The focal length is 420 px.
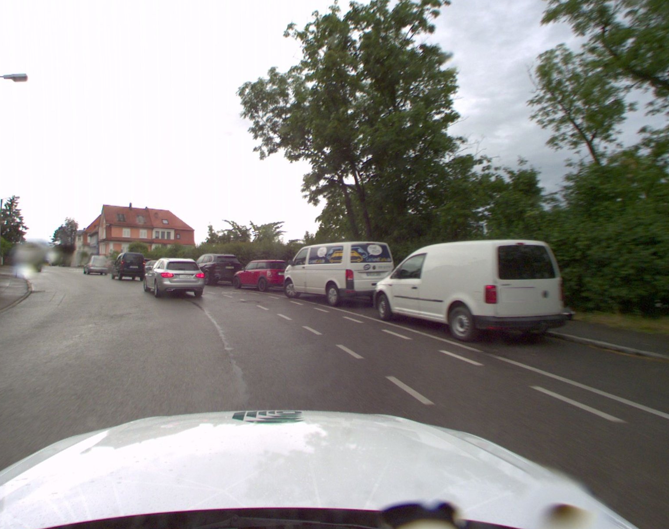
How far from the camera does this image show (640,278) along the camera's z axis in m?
9.98

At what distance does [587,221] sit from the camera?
11327mm

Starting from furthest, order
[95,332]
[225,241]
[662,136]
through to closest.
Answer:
[225,241] > [662,136] > [95,332]

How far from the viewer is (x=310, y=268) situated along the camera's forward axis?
14537 millimetres

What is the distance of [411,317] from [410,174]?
831 centimetres

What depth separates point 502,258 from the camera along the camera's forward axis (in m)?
7.84

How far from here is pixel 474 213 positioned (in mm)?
16929

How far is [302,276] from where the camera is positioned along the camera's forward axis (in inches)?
589

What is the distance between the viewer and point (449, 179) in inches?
696

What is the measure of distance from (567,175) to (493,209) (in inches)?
83.6

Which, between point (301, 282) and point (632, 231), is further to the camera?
point (301, 282)

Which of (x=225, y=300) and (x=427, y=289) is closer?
(x=427, y=289)

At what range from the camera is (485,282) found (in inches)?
304

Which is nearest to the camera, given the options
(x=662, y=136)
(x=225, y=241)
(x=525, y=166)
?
(x=525, y=166)

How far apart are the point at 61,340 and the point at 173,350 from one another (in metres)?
2.68

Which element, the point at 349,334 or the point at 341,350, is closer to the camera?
the point at 341,350

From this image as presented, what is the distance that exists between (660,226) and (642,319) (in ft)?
6.14

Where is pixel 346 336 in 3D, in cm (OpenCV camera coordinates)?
(15, 138, 851)

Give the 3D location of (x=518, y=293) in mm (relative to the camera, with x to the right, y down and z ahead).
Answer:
(2978, 462, 7787)

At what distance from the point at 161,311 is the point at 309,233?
1468 cm

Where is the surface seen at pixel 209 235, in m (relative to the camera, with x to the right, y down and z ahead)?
(-11.31, -2.52, 36.40)

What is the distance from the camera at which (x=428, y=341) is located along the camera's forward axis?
26.8ft

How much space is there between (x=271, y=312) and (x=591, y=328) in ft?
23.6
